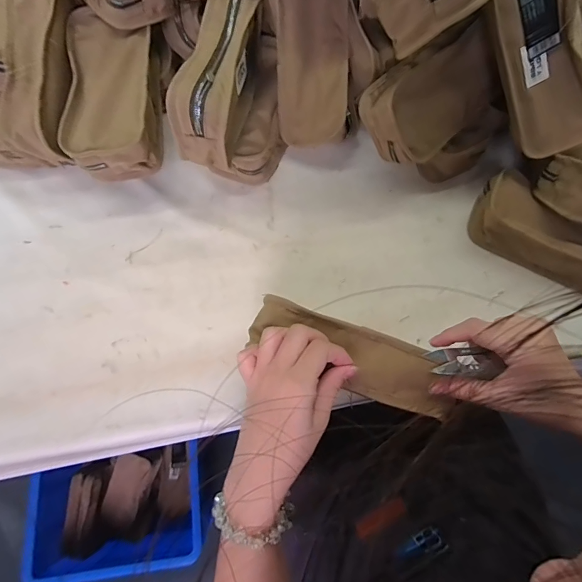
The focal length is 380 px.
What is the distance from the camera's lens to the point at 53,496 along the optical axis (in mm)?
901

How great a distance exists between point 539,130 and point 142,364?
1.606 feet

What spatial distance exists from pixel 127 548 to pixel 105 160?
94.1 centimetres

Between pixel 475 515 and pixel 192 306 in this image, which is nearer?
pixel 192 306

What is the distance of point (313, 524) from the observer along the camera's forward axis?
49.7 centimetres

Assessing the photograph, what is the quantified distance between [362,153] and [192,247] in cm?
24.6

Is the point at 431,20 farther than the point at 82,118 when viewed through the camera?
No

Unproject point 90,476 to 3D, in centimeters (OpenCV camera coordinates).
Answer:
(-48.2, 44.9, 94.7)

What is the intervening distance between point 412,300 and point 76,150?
39.6 cm

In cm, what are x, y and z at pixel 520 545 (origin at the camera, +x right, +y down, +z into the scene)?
(29.6, 32.8, 47.9)

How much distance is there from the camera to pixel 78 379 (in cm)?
40.1

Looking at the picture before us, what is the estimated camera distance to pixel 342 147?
1.597 ft

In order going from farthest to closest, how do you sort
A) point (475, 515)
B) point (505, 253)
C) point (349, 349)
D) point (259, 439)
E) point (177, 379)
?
point (475, 515) > point (505, 253) > point (177, 379) > point (349, 349) > point (259, 439)

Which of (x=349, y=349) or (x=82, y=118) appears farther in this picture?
(x=82, y=118)

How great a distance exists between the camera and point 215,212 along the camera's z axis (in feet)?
1.511

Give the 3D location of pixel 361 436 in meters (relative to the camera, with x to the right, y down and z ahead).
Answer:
(0.107, 0.218, 0.567)

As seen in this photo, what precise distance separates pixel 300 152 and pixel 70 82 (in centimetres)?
26.3

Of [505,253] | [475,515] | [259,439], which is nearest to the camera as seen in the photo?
[259,439]

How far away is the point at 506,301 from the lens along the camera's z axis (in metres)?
0.420

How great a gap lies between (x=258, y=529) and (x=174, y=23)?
0.542 metres

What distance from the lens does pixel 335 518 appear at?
0.507 meters

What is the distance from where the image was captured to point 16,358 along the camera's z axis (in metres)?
0.408

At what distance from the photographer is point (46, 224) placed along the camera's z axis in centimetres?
45.5
